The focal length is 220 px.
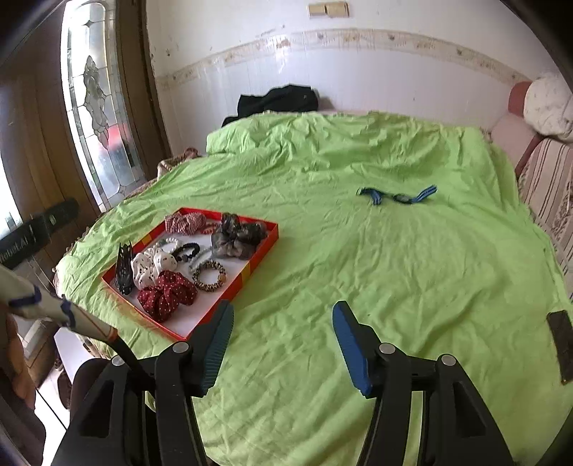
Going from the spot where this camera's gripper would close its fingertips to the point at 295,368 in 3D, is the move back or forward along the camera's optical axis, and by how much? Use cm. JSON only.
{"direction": "forward", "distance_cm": 9.2}

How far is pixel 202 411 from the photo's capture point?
18.7cm

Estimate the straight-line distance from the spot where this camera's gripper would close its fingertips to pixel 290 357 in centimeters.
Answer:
13.8

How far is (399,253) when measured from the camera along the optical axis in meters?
0.355

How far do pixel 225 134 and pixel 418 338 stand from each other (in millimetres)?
874

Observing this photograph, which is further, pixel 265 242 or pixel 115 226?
pixel 115 226

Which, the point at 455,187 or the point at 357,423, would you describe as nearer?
the point at 357,423

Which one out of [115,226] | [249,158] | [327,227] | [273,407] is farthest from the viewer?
[249,158]

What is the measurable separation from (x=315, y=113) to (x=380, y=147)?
0.266 metres

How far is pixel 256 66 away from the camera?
0.776 m

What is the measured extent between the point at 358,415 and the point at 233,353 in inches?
6.35

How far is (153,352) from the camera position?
9.17 inches

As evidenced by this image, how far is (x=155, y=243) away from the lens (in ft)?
1.406

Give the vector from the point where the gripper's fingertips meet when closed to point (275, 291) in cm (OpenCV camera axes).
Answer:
(-1.2, 2.9, 19.0)

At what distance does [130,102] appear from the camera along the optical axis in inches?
32.17

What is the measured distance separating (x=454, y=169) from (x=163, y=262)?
735 mm

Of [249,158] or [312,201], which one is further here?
[249,158]

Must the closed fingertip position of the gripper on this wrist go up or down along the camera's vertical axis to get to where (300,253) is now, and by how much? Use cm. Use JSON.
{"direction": "up", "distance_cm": 2.7}

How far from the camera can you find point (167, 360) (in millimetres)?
65

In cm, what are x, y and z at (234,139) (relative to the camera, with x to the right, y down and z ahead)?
(-18.2, -40.9, 75.1)

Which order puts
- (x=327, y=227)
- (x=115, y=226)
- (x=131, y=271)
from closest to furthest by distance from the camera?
(x=131, y=271) < (x=327, y=227) < (x=115, y=226)

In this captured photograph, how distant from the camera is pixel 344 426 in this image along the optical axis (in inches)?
6.30

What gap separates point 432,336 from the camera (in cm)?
21.6

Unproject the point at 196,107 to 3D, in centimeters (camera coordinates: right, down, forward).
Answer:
(-50.1, -81.2, 102.1)

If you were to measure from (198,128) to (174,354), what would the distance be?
135.6 centimetres

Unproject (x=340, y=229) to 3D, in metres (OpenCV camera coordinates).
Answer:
(0.112, -0.035, 0.417)

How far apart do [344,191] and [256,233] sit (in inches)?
11.17
